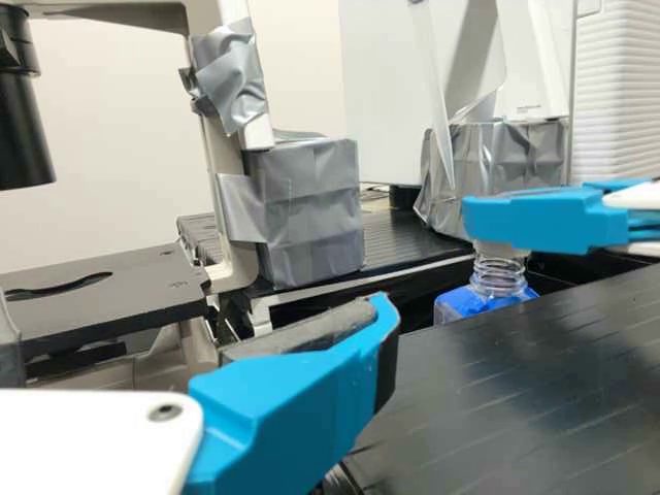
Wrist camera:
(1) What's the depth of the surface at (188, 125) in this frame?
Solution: ~104.0 cm
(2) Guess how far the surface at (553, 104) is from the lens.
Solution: ~41.6 cm
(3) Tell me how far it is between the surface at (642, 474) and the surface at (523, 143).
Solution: ~31.6 cm
